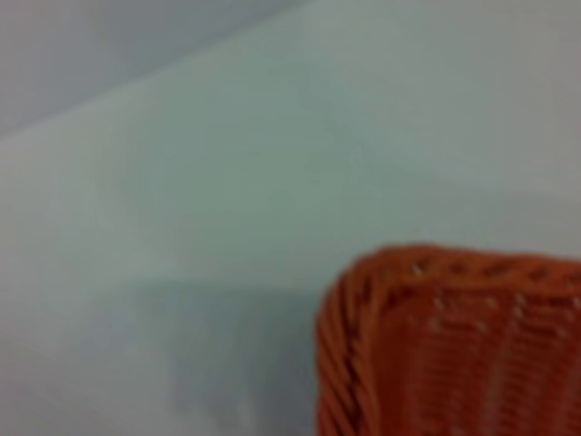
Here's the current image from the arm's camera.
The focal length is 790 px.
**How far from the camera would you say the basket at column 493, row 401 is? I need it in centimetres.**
29.6

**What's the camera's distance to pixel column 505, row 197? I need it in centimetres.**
38.9

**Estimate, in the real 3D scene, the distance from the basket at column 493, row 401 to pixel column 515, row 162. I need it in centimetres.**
15.1

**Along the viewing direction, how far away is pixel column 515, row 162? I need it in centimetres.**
40.7

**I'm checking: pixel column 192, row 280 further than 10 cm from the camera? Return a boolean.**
True

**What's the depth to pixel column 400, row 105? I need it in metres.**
0.419

